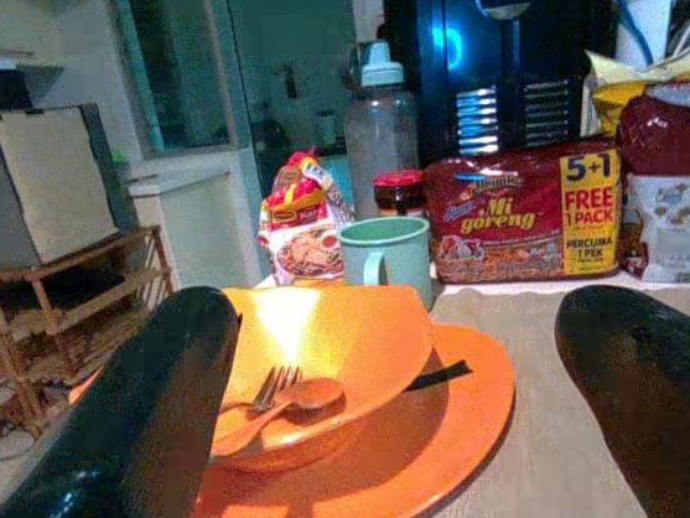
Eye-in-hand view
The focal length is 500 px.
Q1. Is the spot at pixel (632, 1) less than 26 cm away from where the picture was taken?
A1. No

Q2. The spot at pixel (612, 4) or the spot at pixel (652, 300), which one's closer?
A2. The spot at pixel (652, 300)

Q3. How much distance separates the camera from the spot at pixel (359, 180)?
A3. Approximately 59.8 cm

Q4. Can you see whether the spot at pixel (42, 280) or the spot at pixel (235, 512) is farther from the camera?
A4. The spot at pixel (42, 280)

Q5. Is the spot at pixel (681, 430) less than 16 cm away from where the picture was taken?
A5. Yes

Q6. Checking: how far is the spot at pixel (652, 300) from the spot at pixel (612, 4)?
A6. Approximately 61.5 cm

Q7. Tell me the distance between the spot at pixel (42, 280) and the spot at pixel (359, 180).
A7. Approximately 115.9 cm

